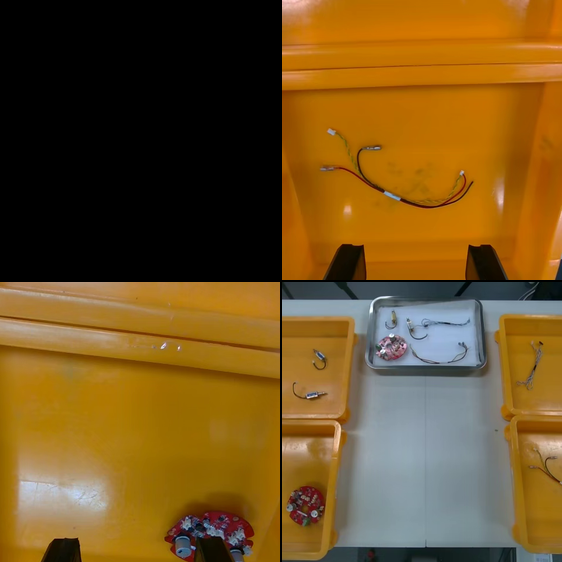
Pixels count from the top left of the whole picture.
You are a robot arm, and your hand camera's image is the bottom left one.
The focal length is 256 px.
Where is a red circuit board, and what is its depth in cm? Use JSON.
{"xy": [214, 527], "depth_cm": 26.2}
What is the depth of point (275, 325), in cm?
14.6
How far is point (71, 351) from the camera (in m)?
0.150
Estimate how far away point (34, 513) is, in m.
0.270
